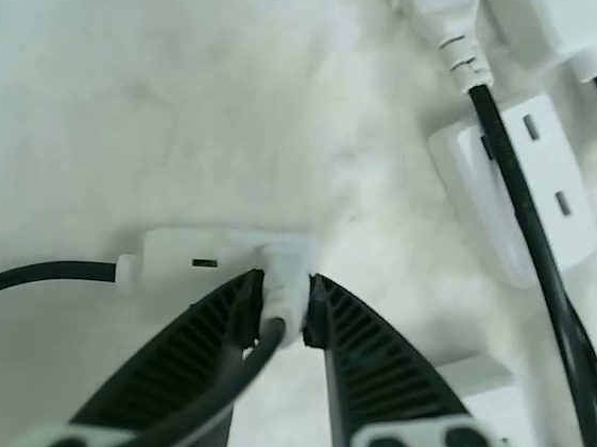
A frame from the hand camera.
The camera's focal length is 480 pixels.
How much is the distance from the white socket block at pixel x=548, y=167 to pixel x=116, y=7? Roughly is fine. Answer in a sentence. The straight-line distance between the white socket block at pixel x=548, y=167 and pixel x=116, y=7 is 0.12 metres.
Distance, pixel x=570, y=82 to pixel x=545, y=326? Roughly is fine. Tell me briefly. The distance from pixel x=570, y=82 to pixel x=545, y=326 is 0.07 metres.
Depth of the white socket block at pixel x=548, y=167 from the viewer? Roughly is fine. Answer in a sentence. The estimated depth of the white socket block at pixel x=548, y=167 from the camera is 0.12 metres.
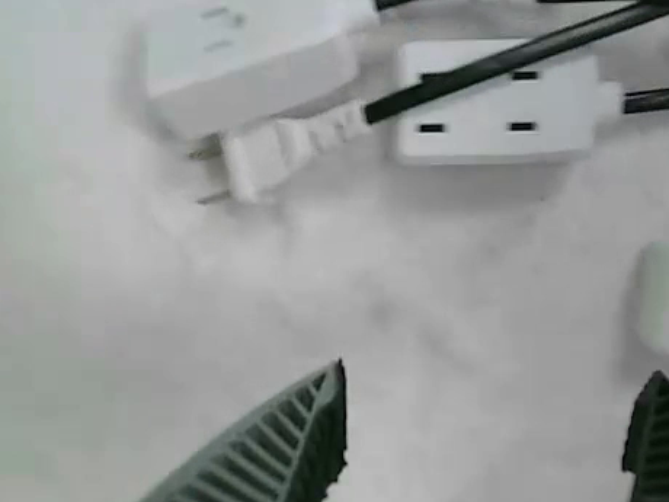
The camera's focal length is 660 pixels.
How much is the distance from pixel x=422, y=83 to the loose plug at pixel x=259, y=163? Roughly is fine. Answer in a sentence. The straight-line distance between pixel x=422, y=83 and the loose plug at pixel x=259, y=163 is 0.05 metres.
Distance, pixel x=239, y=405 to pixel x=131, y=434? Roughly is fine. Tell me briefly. The distance from pixel x=239, y=405 to pixel x=131, y=434 is 0.03 metres.
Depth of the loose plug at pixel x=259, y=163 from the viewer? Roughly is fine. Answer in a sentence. The estimated depth of the loose plug at pixel x=259, y=163 from the camera is 0.17 metres.
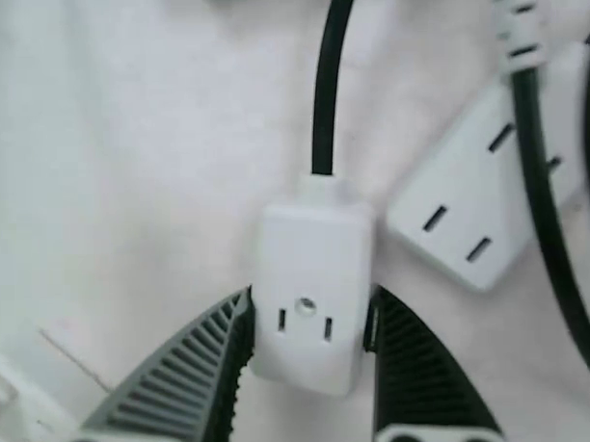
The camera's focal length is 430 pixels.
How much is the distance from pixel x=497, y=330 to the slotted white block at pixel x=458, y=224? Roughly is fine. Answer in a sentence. The straight-line distance between pixel x=497, y=330 and the slotted white block at pixel x=458, y=224 is 0.04 metres.
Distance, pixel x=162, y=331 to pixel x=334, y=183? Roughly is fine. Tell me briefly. The distance from pixel x=162, y=331 to pixel x=334, y=183 is 0.09 metres.
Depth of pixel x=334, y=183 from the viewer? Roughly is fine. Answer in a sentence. The estimated depth of pixel x=334, y=183 from the camera is 0.11 metres.
